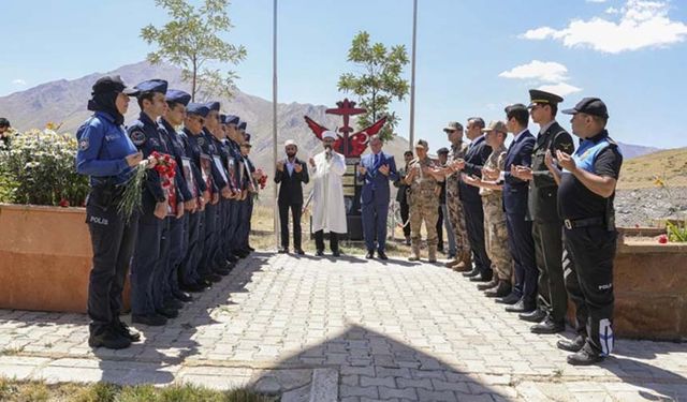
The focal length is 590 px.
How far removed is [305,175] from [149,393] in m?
6.49

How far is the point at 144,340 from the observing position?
15.1 feet

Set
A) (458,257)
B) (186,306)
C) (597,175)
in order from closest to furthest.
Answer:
(597,175)
(186,306)
(458,257)

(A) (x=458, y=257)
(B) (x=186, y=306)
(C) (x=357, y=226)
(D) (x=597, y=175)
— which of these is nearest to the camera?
(D) (x=597, y=175)

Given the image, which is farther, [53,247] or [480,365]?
[53,247]

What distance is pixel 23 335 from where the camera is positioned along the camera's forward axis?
4586 mm

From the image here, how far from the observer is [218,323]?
5.21 meters

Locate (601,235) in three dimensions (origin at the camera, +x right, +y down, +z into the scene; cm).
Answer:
(185, 25, 421)

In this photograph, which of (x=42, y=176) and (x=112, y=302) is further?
(x=42, y=176)

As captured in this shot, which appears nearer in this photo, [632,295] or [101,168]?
[101,168]

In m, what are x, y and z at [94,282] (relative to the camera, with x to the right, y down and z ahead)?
(-1.82, 0.60, 4.30)

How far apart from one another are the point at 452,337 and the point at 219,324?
202 cm

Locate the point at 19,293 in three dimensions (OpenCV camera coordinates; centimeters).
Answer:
(-296, 84, 536)

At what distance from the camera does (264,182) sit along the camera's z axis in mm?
9922

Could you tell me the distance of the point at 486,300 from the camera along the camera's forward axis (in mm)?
6508

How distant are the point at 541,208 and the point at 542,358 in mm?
1266

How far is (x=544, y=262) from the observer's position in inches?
201

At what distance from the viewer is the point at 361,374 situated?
3898mm

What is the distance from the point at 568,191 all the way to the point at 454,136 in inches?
167

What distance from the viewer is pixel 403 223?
12.7m

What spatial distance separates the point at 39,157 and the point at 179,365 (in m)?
2.71

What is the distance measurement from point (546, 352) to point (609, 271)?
0.80 meters

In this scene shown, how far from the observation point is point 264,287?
6867mm
